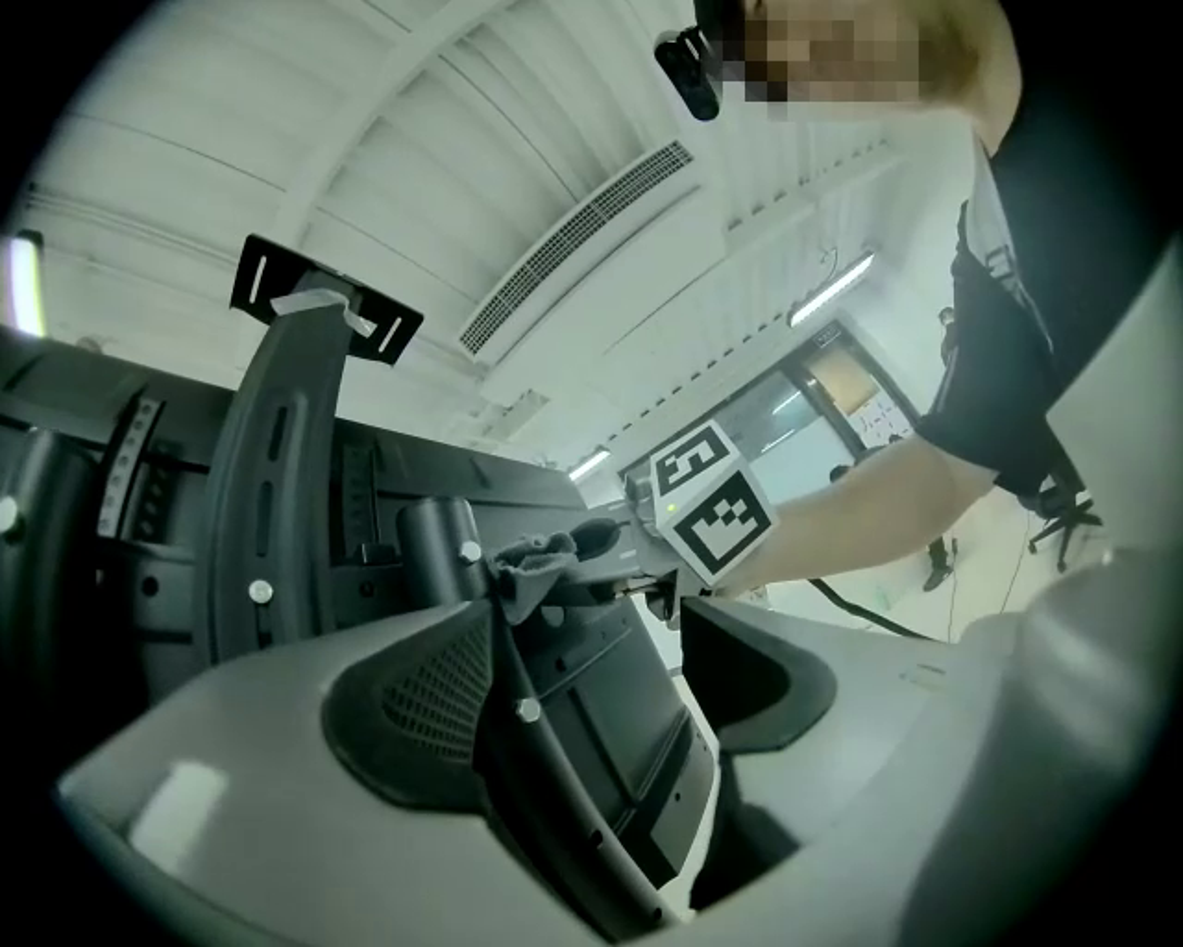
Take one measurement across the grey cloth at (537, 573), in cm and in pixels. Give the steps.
Physical size ≈ 4.1 cm
Edges: (519, 542), (548, 593)
Size in the image = √((548 - 519)² + (593 - 542)²) = 59 px
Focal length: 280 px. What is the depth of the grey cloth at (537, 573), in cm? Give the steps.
Depth = focal length · physical size / size in the image = 280 · 4.1 / 59 = 19.5 cm
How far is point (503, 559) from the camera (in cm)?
19.0
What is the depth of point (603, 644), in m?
0.268
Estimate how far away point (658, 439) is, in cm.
367.5
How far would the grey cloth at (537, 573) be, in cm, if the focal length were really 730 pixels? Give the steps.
Depth = focal length · physical size / size in the image = 730 · 4.1 / 59 = 50.7 cm
